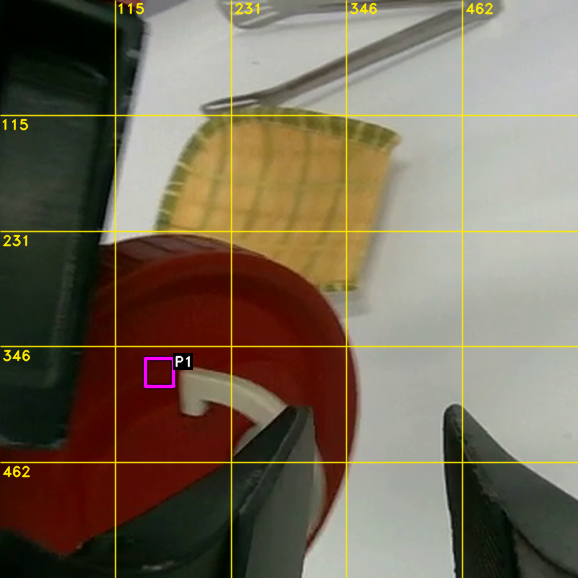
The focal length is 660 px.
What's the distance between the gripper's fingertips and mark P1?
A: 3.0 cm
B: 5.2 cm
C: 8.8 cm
B: 5.2 cm

